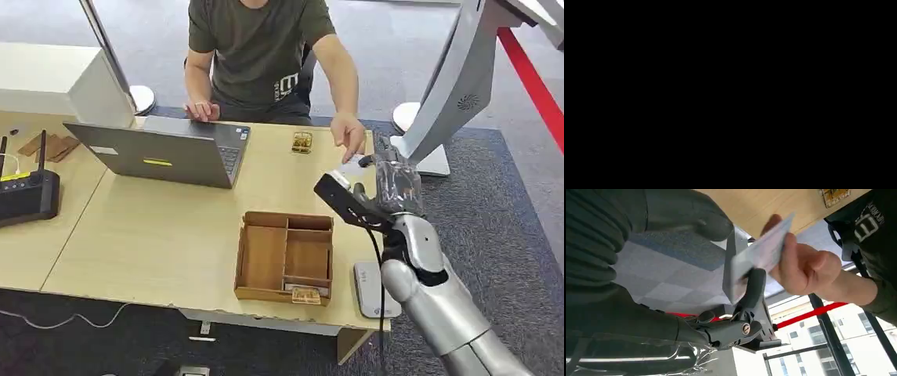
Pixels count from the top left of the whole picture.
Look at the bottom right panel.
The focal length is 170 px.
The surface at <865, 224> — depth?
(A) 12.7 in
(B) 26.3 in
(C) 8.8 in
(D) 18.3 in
(B) 26.3 in
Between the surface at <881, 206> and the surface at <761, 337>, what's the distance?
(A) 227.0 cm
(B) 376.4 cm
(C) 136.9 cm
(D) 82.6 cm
(D) 82.6 cm
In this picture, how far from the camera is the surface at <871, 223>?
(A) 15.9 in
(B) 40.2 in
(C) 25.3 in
(C) 25.3 in
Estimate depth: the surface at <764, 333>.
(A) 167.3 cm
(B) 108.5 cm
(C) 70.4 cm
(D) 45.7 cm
(B) 108.5 cm
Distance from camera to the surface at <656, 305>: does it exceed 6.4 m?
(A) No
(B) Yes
(A) No
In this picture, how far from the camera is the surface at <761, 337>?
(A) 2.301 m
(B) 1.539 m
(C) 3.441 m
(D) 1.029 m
(D) 1.029 m
